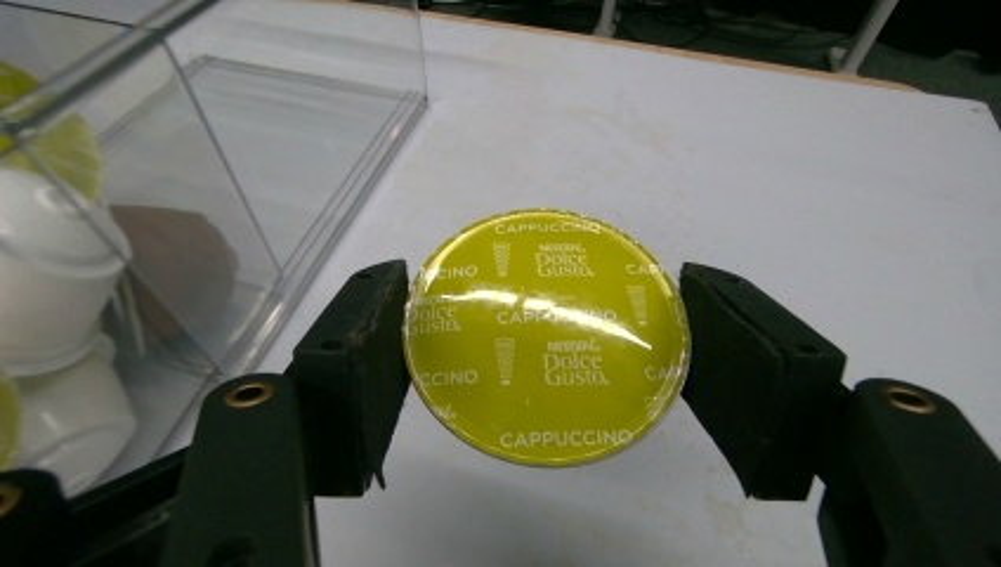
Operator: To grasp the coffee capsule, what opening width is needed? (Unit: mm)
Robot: Just about 46 mm.
